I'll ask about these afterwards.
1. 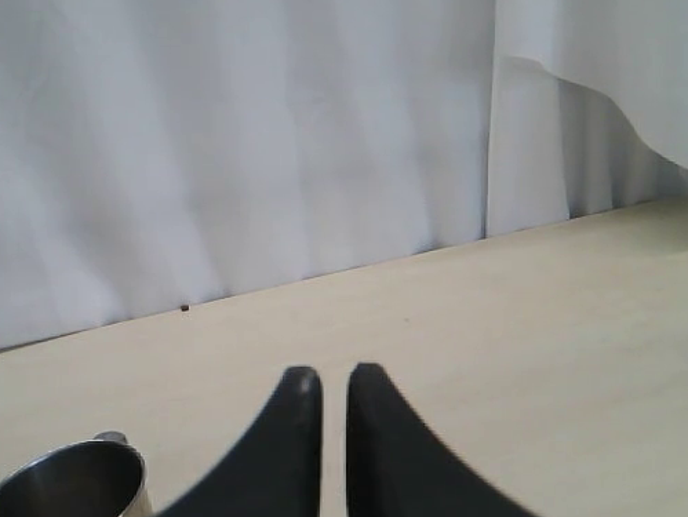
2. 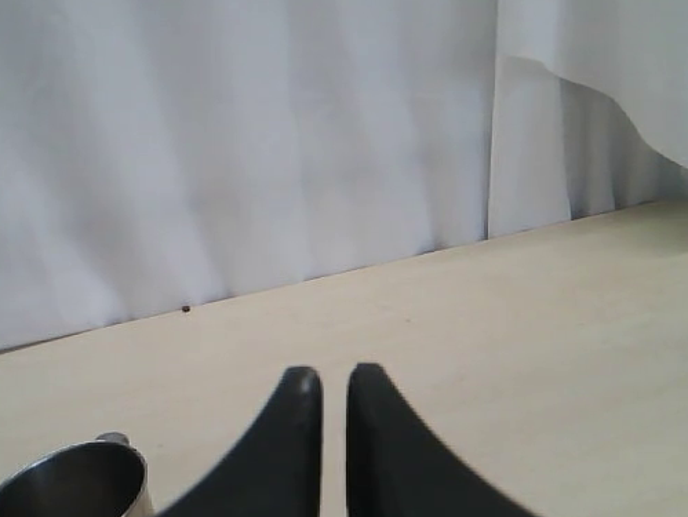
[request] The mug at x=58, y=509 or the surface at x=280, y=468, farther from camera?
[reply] The mug at x=58, y=509
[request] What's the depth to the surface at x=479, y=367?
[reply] Approximately 55.7 cm
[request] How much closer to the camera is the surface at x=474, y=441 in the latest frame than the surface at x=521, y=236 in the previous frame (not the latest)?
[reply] 31.9 cm
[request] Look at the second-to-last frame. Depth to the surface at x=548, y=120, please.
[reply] Approximately 74.9 cm
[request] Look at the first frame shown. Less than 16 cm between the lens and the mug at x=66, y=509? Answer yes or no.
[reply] No
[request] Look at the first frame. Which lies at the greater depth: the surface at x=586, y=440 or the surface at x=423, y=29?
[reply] The surface at x=423, y=29
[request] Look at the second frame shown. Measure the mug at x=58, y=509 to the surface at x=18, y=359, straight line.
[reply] Approximately 32.8 cm
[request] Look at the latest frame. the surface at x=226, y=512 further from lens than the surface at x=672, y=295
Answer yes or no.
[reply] No
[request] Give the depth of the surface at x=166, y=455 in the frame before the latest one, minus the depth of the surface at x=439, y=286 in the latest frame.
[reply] -20.7 cm
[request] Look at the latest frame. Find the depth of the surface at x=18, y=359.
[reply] Approximately 66.1 cm
